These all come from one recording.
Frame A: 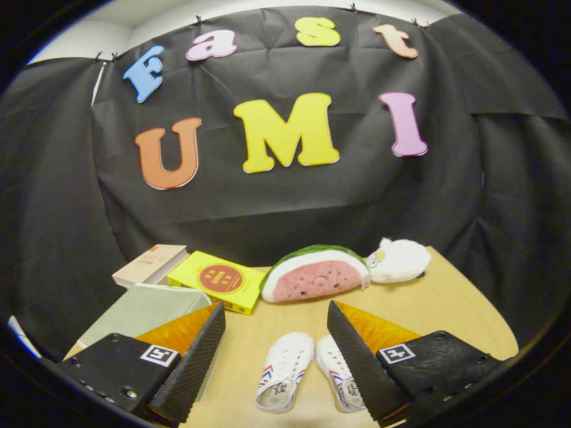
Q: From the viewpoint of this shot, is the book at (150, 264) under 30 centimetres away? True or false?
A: False
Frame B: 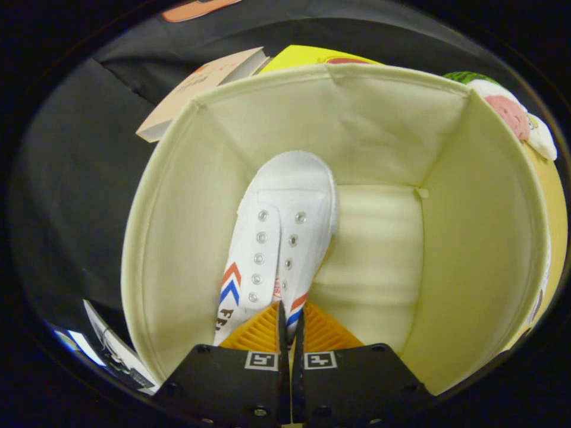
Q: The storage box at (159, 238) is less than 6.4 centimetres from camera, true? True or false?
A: False
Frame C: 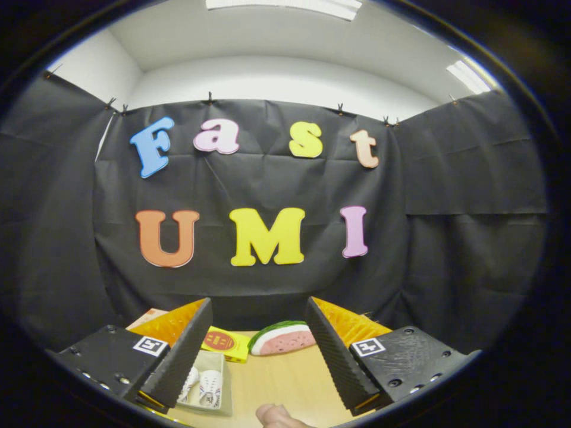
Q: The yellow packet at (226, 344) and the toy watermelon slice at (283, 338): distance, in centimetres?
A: 21.4 centimetres
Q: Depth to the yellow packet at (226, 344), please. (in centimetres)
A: 52.8 centimetres
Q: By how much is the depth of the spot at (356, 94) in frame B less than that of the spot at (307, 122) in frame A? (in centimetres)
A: 54.7 centimetres
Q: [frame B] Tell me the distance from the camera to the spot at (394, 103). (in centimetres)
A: 8.8 centimetres
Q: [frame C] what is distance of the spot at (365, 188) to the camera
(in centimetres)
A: 100.3 centimetres
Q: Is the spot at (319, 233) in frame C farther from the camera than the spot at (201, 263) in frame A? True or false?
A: True
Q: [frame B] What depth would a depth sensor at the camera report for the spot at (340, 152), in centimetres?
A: 15.4 centimetres
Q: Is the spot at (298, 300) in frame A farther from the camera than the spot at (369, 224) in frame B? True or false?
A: True
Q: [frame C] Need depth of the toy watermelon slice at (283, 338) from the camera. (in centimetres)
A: 56.2 centimetres
